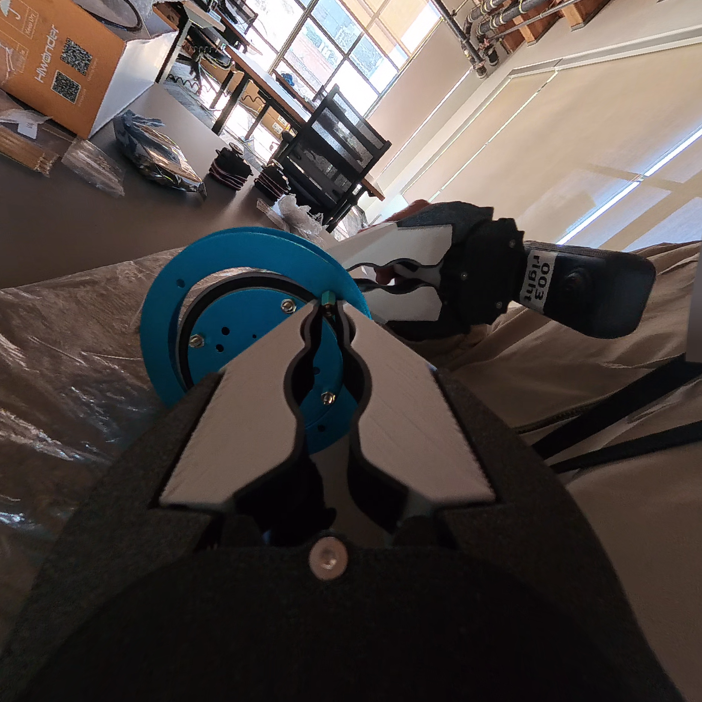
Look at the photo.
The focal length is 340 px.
How far is it from the spot at (153, 519) over to the desk seen at (34, 209), in centimeters?
The segment joining the spot at (153, 519) and the desk seen at (34, 209) has a length of 24.6 centimeters.
Any idea how far the spot at (337, 665) is from the blue round assembly seen at (234, 262), in centimeters?
distance from the spot at (337, 665) to the blue round assembly seen at (234, 262) is roughly 13.9 centimeters
How far is the desk seen at (34, 209) from where the picture was taken, in centimeters?
In this image, the depth of the desk seen at (34, 209) is roughly 20.1 centimeters.
Compared with the spot at (337, 665), is the blue round assembly seen at (234, 262) farther from the camera? True or false?
true
The spot at (467, 375) — depth, in centimeters?
Judging by eye, the spot at (467, 375) is 36.5 centimeters from the camera.
How far from the camera would you say the orange cardboard box seen at (34, 49) is, in centimeters?
The depth at the orange cardboard box seen at (34, 49) is 23.3 centimeters.
How far does the camera sit from the spot at (539, 133), in centimeters?
The photo places the spot at (539, 133) at a depth of 331.6 centimeters.
Estimate the camera's range to the spot at (461, 307). I need it in centimeters.
In camera coordinates, the spot at (461, 307) has a depth of 24.0 centimeters.
